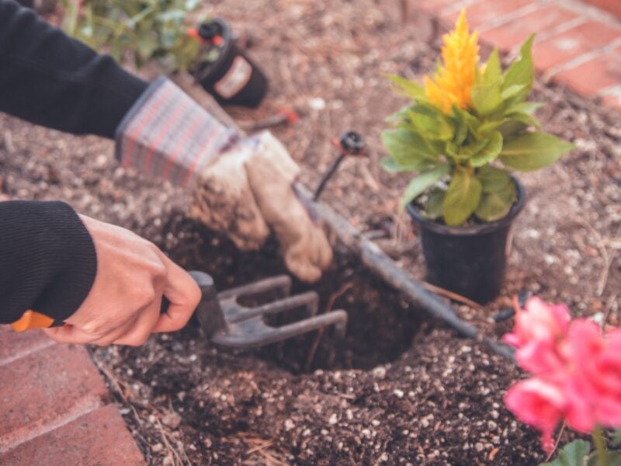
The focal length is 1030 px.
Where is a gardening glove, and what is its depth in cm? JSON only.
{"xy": [223, 175], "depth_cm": 96.2}
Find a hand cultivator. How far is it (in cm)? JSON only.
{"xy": [237, 315], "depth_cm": 90.2}
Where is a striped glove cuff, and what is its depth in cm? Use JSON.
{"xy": [170, 133], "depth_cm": 96.9}
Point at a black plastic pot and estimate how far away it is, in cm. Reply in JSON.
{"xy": [468, 253], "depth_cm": 94.1}
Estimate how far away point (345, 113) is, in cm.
126.4
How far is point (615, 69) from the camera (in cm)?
119.4
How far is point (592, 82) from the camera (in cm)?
118.2
